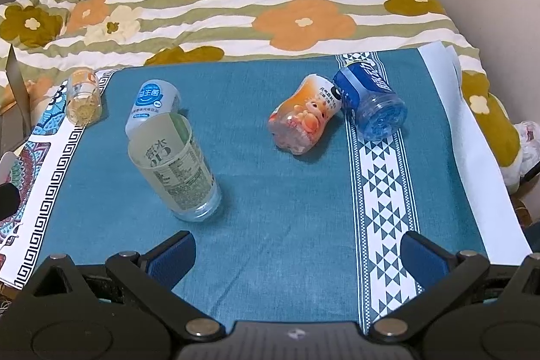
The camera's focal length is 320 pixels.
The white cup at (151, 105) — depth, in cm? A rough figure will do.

36 cm.

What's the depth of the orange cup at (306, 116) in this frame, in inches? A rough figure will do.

It's 13 in away.

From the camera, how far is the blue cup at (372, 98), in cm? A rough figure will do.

Roughly 35 cm from the viewpoint.

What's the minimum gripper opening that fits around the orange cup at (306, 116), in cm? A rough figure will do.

Around 5 cm, I'd say.

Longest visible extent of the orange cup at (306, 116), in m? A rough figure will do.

About 0.10 m, I think.

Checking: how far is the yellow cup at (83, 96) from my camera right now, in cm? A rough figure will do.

It's roughly 39 cm from the lens.

